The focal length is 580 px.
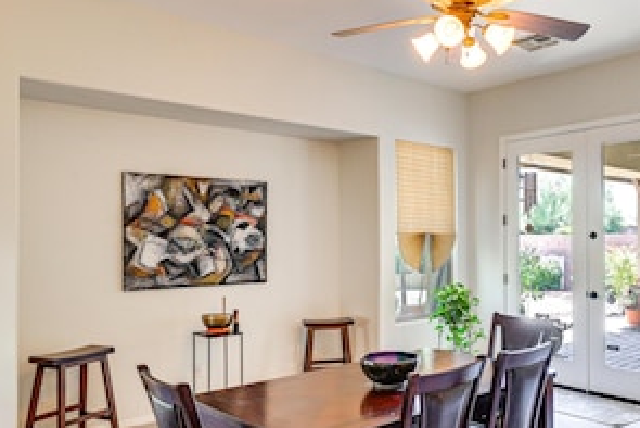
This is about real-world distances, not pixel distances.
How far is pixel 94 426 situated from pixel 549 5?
14.1ft

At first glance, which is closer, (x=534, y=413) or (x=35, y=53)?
(x=534, y=413)

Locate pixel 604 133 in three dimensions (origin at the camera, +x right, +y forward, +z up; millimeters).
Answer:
(2482, 4820, 690)

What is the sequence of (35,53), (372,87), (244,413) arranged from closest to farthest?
(244,413) → (35,53) → (372,87)

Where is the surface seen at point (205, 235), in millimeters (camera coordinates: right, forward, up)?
(-902, 4844, -188)

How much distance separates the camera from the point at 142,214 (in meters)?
4.56

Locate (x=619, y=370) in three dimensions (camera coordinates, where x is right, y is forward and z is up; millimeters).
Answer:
(2582, 4679, -1343)

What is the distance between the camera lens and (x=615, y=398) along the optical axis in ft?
15.4

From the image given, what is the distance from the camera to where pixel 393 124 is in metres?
5.35

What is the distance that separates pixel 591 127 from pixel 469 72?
120 centimetres

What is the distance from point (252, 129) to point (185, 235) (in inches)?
41.0

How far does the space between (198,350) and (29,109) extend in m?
2.16

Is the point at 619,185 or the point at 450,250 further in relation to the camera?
the point at 450,250

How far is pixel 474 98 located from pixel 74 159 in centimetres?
379

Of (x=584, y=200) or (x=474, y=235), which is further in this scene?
(x=474, y=235)

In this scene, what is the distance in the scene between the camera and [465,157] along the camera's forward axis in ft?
19.5

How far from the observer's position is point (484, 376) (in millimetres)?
2604

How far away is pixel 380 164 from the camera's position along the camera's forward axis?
17.2 ft

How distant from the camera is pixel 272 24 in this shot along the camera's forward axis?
14.0 ft

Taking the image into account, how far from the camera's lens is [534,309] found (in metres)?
5.33

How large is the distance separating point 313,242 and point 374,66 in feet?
5.57

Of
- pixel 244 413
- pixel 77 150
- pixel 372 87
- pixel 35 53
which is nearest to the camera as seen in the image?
pixel 244 413

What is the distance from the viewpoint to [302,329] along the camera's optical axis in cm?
538
